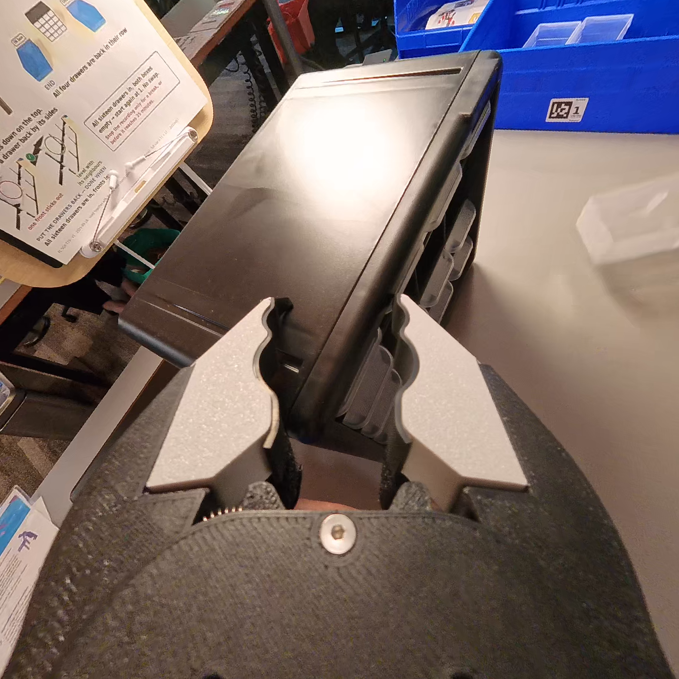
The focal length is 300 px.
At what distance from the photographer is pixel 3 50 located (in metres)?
0.27

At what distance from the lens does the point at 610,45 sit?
12.12 inches

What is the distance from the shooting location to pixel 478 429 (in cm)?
7.4

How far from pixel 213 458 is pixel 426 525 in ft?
0.15

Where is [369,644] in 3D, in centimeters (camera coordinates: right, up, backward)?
(0.4, -4.0, -4.1)

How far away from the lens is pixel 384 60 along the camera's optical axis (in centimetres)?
59.6

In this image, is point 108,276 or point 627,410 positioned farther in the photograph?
point 108,276

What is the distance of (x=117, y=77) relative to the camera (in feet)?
1.07

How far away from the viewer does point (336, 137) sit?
0.646 feet

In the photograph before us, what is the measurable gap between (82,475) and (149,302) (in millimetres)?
394

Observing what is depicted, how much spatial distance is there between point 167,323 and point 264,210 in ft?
0.30

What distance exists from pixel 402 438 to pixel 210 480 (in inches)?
1.71

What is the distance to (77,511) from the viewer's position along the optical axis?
0.06m

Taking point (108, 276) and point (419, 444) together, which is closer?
point (419, 444)

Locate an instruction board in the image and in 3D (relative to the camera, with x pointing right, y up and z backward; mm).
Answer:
(78, 112), at (-281, 244, -313)

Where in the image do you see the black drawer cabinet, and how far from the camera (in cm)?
[328, 193], 17.6 cm

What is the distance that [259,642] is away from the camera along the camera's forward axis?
0.04 metres

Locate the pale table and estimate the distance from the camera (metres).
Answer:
(559,362), 0.297 metres

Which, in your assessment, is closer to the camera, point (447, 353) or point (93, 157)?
point (447, 353)

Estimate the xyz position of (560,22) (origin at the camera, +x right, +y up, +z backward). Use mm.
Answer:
(333, 480, -442)
